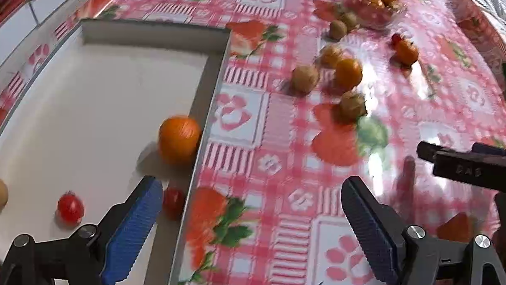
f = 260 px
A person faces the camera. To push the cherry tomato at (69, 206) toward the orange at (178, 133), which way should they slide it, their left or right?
Left.
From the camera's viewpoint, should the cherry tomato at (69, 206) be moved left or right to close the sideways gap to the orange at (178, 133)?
Right.
